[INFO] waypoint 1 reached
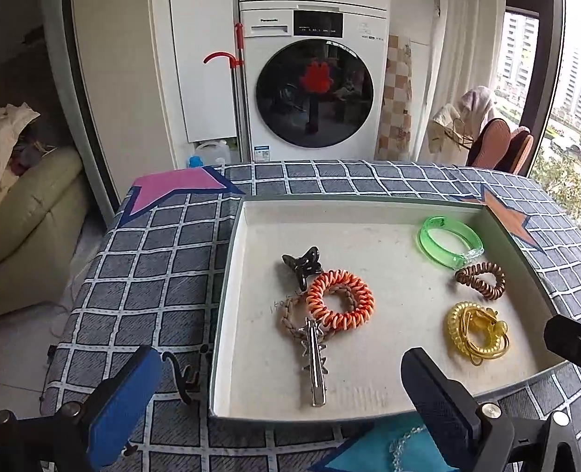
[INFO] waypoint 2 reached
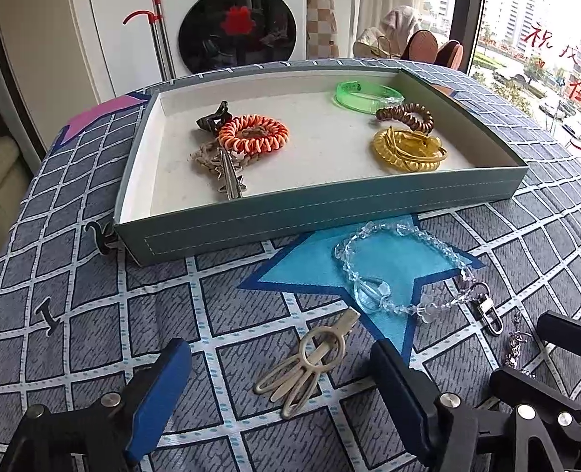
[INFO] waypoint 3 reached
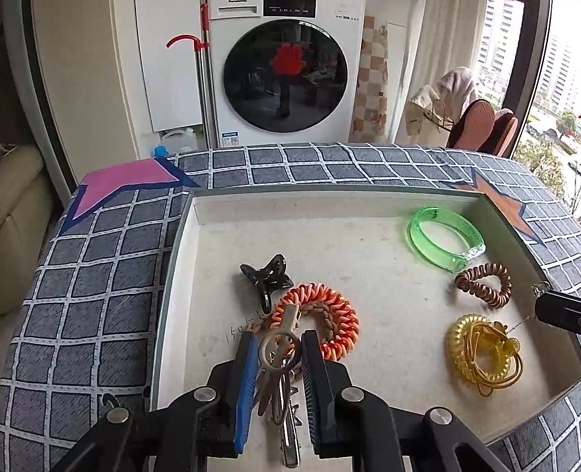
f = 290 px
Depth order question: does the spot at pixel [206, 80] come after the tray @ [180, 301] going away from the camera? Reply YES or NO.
YES
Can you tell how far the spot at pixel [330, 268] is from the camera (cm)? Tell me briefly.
About 21.0cm from the camera.
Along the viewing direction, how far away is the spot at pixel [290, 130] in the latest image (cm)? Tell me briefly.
117.4cm, roughly.
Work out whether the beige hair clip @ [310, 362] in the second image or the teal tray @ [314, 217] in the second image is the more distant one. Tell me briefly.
The teal tray, I'd say.
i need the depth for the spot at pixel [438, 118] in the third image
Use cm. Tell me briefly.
It's roughly 82.1cm from the lens.
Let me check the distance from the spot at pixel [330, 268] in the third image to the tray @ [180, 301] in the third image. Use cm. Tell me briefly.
Approximately 10.9cm.
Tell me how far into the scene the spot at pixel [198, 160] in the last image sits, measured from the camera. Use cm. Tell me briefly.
32.2cm from the camera.
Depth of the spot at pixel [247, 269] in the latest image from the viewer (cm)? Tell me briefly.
The depth is 18.9cm.
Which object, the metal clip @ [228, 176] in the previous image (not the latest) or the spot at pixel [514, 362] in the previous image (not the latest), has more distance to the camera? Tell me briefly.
The metal clip @ [228, 176] in the previous image (not the latest), I'd say.
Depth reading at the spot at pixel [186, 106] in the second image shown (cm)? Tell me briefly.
The camera is 27.2cm from the spot at pixel [186, 106] in the second image shown.
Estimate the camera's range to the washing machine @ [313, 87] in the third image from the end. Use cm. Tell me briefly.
That's 106.5cm.
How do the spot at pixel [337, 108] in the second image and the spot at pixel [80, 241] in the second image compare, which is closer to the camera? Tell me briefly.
That's the spot at pixel [80, 241] in the second image.
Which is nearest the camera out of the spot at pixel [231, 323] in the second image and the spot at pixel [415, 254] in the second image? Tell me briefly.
Closer: the spot at pixel [231, 323] in the second image
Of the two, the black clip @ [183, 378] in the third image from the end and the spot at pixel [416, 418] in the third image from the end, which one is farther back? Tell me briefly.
The black clip @ [183, 378] in the third image from the end, by depth.
